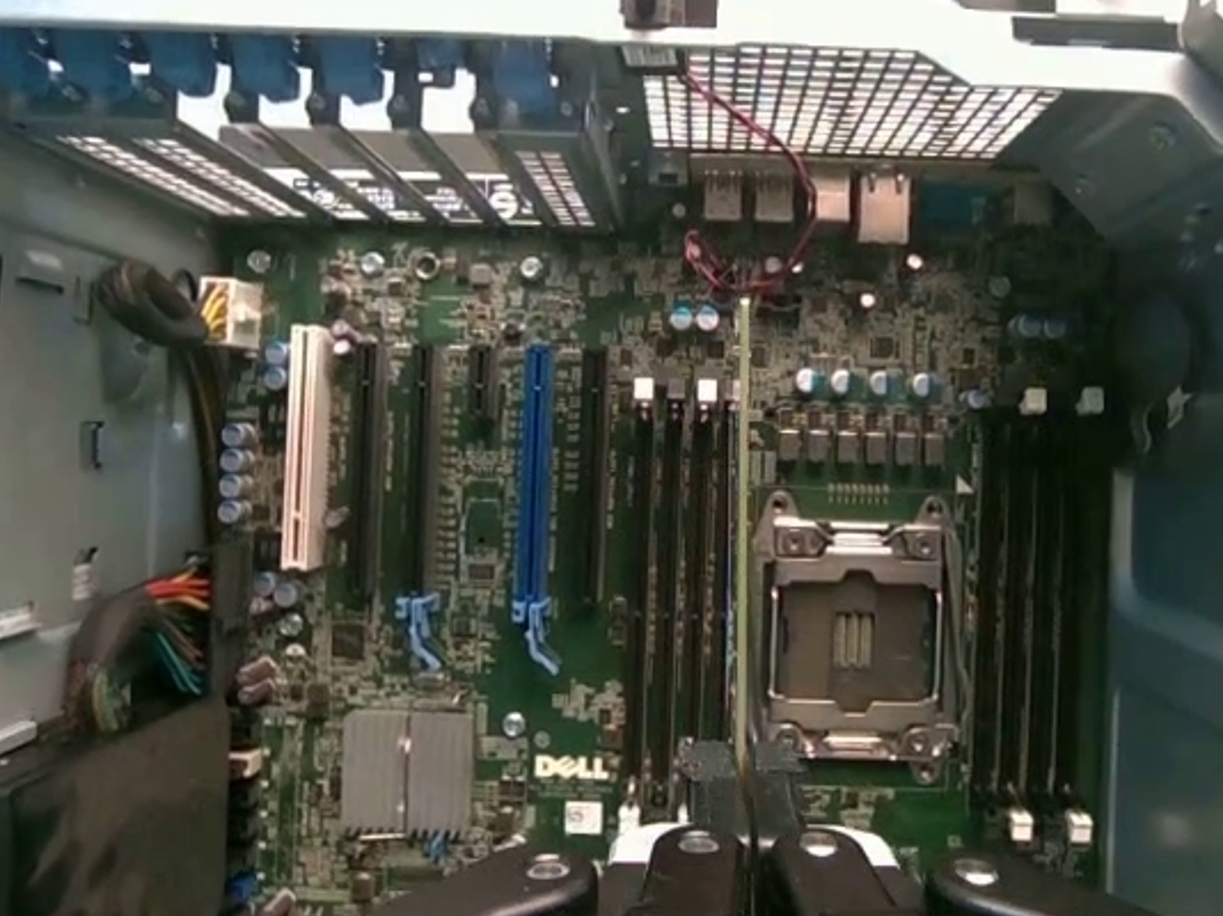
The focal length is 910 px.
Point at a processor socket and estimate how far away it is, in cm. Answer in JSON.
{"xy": [853, 589], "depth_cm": 32.5}
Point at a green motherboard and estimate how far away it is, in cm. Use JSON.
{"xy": [502, 665], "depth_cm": 32.8}
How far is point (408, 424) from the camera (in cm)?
32.8
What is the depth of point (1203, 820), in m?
0.26
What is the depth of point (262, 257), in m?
0.33
